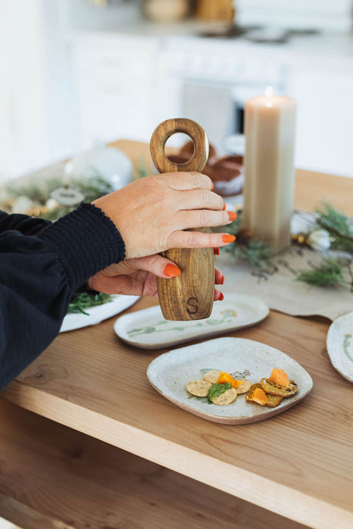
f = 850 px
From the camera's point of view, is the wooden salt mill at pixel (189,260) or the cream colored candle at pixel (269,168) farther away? the cream colored candle
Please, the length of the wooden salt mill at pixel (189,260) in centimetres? 21.0 cm
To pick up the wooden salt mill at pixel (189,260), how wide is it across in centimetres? 5.3 cm
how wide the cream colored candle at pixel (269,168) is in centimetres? 6.4 cm
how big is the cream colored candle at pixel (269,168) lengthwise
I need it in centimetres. 21.2 cm
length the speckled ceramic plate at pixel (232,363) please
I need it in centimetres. 17.7 cm
